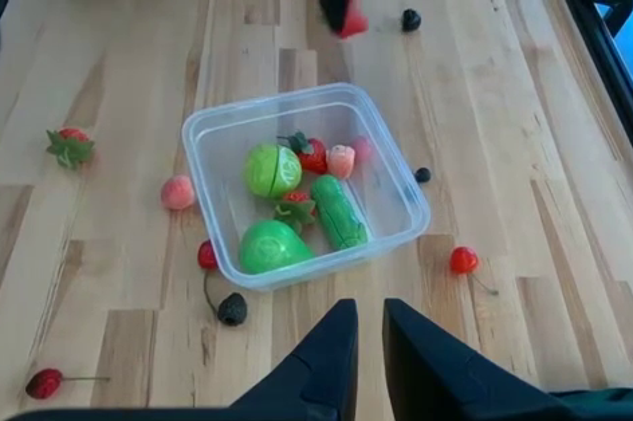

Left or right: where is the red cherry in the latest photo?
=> Right.
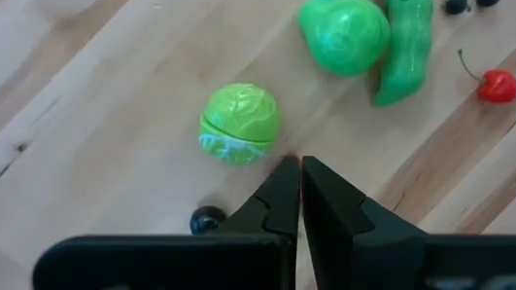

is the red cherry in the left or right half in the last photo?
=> Right.
